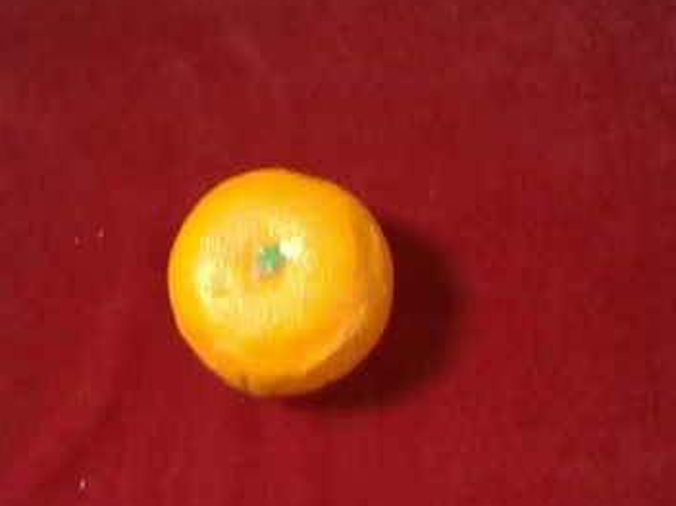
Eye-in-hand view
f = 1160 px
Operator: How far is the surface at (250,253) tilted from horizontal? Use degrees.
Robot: 4 degrees
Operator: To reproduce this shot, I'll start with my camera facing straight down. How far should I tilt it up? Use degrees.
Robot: 18 degrees
